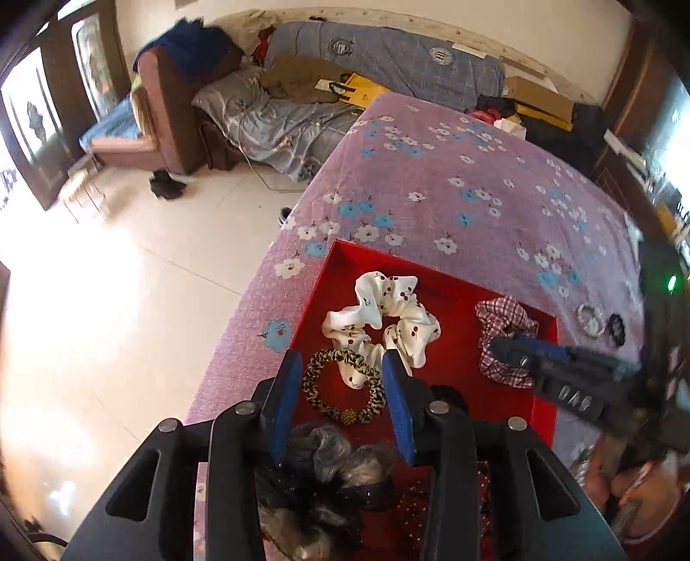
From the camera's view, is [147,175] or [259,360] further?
[147,175]

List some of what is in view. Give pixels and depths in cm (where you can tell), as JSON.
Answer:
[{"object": "black hair tie", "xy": [616, 330]}, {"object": "sofa", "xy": [388, 60]}, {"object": "red plaid scrunchie", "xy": [504, 319], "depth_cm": 19.8}, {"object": "leopard hair tie", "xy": [342, 388]}, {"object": "white cherry scrunchie", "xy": [383, 314], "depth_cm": 20.2}, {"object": "tiled floor", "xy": [108, 281]}]

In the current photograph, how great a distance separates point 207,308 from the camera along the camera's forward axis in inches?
40.58

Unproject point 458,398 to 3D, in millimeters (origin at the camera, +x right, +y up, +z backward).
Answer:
(93, -89, -187)

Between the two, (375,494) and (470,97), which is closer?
(375,494)

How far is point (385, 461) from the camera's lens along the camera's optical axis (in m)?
0.133

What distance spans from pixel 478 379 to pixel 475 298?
0.073 meters

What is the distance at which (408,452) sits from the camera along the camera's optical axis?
0.069 meters

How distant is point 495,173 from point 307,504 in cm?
49.7

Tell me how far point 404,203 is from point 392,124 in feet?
0.689

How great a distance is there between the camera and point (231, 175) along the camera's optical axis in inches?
56.63

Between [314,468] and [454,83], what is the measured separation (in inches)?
64.59

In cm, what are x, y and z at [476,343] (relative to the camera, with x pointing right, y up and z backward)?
(12.0, -5.0, -21.5)

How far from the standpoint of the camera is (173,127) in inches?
42.41

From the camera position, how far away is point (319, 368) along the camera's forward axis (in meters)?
0.186

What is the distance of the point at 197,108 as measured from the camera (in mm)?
1108

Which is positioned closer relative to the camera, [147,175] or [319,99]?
[319,99]

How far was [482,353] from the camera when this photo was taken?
19.8 cm
